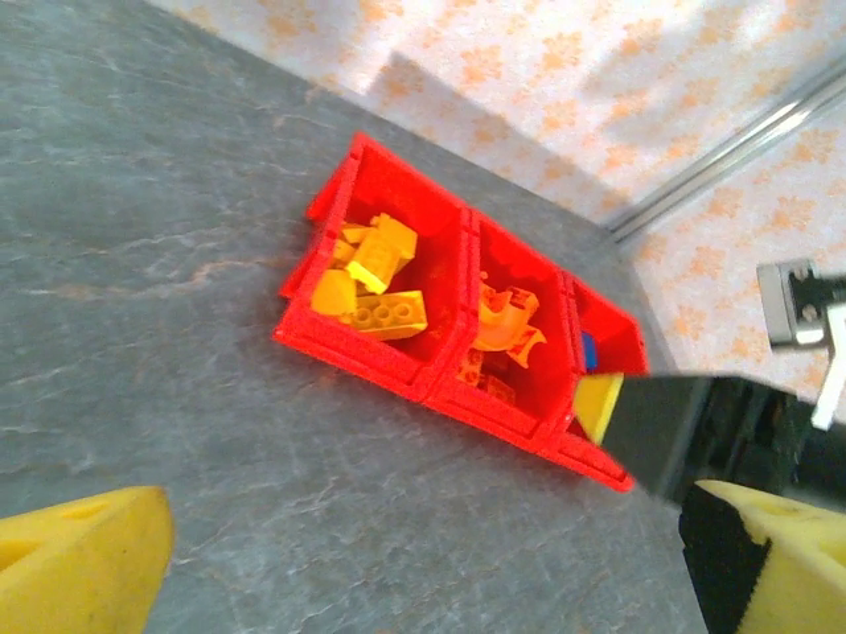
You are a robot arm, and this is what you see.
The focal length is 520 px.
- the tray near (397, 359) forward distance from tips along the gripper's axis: 9.9 in
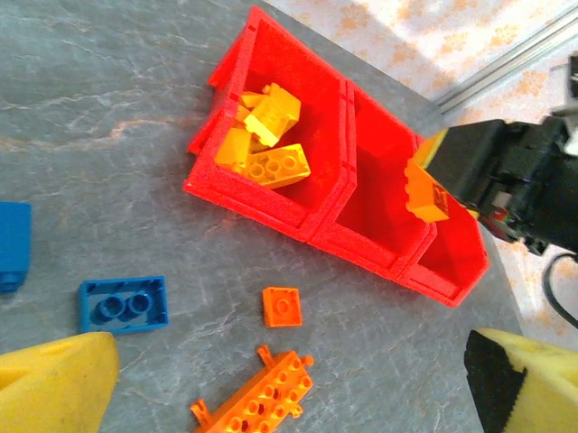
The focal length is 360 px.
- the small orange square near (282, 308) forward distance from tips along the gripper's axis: 6.6 in
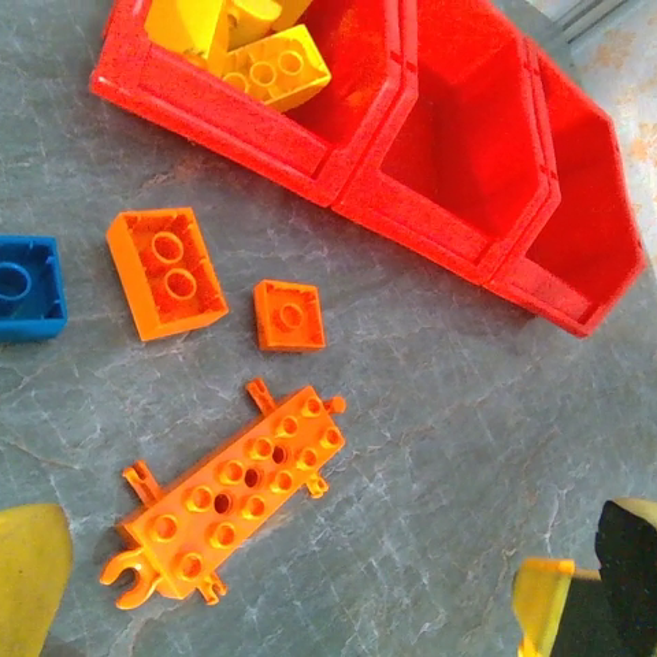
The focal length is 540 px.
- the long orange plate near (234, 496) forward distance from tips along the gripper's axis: 3.4 in
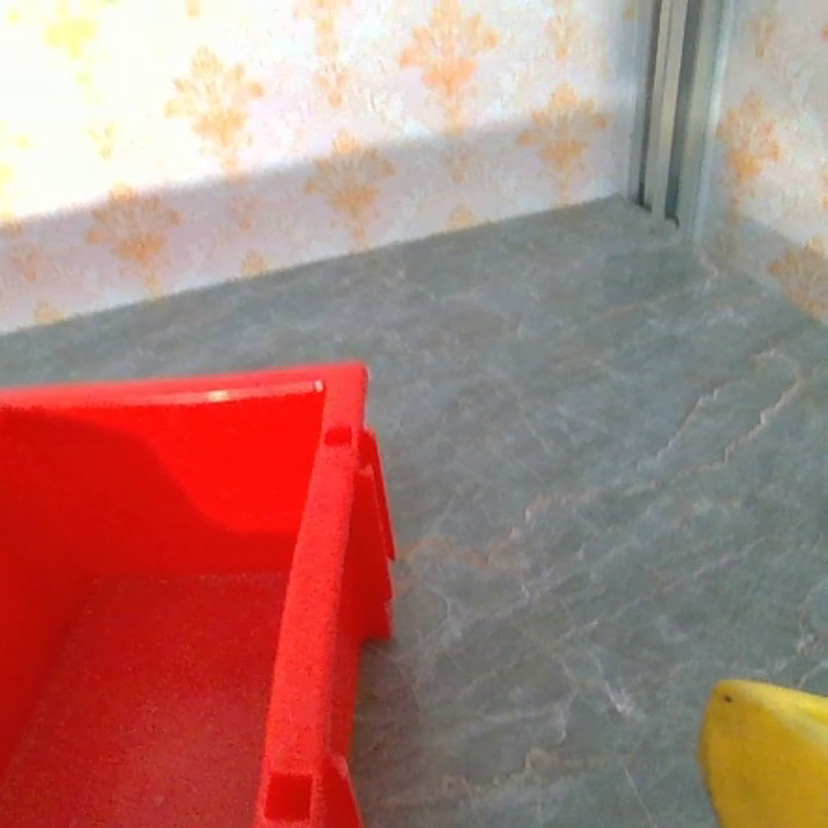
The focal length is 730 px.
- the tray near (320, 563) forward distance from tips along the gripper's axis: 2.1 in
